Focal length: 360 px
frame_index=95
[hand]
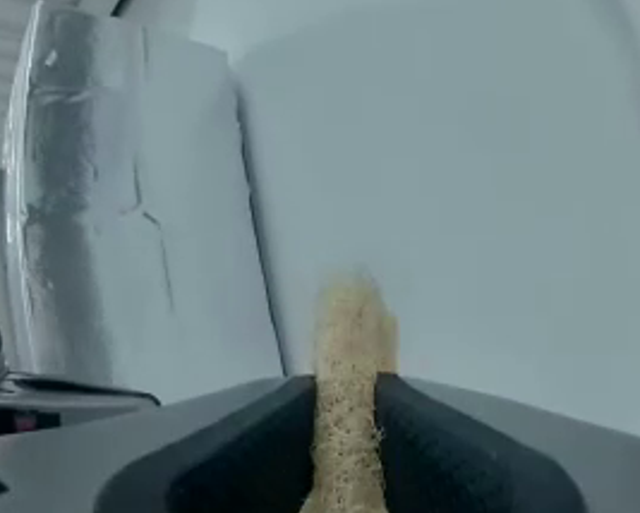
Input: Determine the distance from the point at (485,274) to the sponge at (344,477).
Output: 356 millimeters
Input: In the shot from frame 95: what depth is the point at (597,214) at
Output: 317 millimeters
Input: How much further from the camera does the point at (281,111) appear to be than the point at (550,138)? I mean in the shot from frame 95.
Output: 266 millimeters
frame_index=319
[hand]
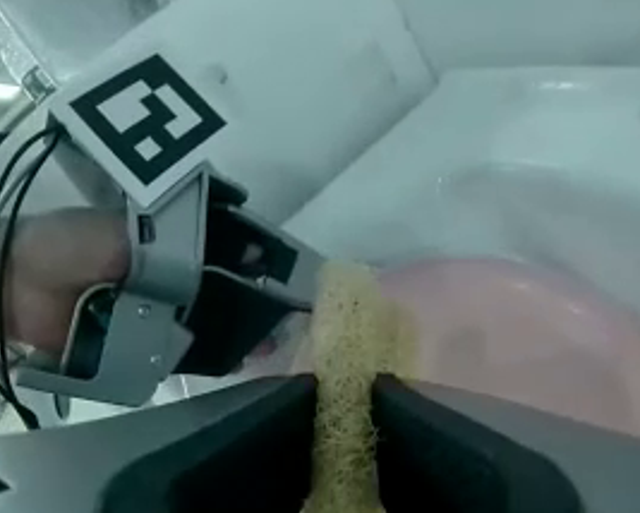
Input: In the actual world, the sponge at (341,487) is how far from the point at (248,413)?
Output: 45 millimeters
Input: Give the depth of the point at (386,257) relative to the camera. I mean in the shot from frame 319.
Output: 294 millimeters
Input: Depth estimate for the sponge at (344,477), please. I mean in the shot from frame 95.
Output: 106 millimeters
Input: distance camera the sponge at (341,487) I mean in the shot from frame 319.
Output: 105 millimeters
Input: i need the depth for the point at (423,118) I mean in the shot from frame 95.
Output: 437 millimeters
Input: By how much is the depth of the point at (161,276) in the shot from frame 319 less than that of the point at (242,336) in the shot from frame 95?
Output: 431 millimeters
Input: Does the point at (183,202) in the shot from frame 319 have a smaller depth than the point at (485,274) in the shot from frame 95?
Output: yep
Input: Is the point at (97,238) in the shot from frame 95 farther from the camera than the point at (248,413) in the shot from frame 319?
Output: yep
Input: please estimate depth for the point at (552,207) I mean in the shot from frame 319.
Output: 229 millimeters
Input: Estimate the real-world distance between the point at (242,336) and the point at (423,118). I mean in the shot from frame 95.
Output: 423 millimeters
